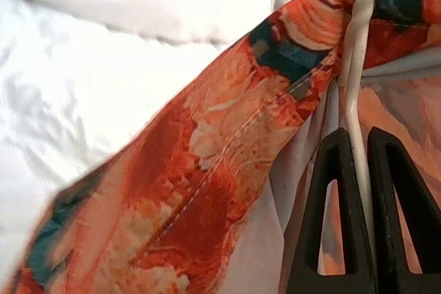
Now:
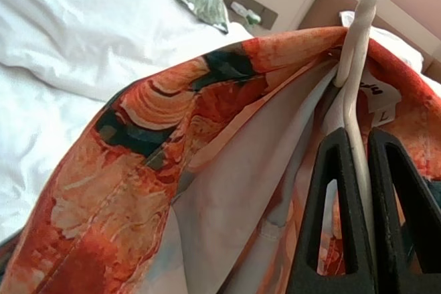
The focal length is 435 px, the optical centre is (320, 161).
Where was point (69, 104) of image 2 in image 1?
[48, 18]
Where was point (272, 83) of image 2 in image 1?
moved
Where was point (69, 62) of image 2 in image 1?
out of view
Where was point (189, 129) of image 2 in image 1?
moved
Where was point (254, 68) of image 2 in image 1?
moved
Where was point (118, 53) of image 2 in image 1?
out of view
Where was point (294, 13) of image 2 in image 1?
out of view
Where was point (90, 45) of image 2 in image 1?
out of view
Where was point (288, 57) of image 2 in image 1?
moved
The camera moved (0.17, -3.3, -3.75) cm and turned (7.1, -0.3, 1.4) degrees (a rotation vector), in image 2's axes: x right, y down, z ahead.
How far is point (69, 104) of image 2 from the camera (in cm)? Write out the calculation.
Match in image 1: (48, 18)
Lens distortion: small
Without the rotation = (48, 18) rotated by (-7.1, 0.3, -1.4) degrees = (57, 82)
Disparity in y = 82 - 104 = -22 px
Pixels from centre = 82 - 161 = -79 px
Depth = (focal length * move down - pixels from centre * move ahead) / disparity = (435 * (-3.3) - (-79) * (-3.75)) / (-22) = (-1435.5 - 296.25) / (-22) = -1731.75 / (-22) = 78.7 cm
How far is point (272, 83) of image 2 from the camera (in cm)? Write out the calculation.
Match in image 1: it moved, so can't triangulate
Estimated depth ~ 13.2 cm
